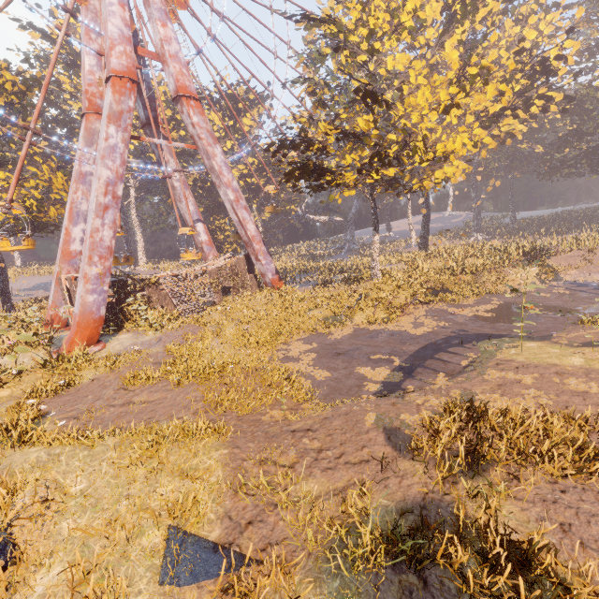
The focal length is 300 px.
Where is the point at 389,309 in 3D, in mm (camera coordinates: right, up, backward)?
(5310, -578, -17609)

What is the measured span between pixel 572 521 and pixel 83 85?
1272 inches

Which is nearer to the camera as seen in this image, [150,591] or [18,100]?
[150,591]

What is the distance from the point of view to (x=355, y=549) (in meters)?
4.27

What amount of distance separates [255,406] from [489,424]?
6105mm

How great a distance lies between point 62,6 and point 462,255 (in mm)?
35738

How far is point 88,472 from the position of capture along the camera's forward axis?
6.16 meters

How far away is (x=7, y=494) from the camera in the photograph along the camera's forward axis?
5742mm

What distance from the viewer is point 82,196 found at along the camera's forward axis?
21984 millimetres

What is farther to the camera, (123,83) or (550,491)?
(123,83)

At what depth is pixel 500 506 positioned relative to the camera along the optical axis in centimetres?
479

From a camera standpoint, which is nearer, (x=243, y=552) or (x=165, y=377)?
(x=243, y=552)

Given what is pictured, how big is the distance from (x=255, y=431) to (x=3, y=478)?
5.07m

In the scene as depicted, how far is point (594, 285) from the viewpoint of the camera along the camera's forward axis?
19.9 m

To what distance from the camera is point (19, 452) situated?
716 cm

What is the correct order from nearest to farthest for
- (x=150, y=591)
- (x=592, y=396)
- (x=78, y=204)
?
(x=150, y=591) → (x=592, y=396) → (x=78, y=204)

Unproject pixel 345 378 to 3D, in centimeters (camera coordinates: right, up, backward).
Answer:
(167, -286, -1081)

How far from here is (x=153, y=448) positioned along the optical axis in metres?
6.44

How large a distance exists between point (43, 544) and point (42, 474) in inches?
64.0

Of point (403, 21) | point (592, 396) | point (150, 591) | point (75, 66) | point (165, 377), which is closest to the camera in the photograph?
point (150, 591)

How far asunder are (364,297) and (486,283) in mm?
10669

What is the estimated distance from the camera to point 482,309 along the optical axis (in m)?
17.3

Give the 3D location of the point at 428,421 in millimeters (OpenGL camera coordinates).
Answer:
(2971, -2820, -6914)
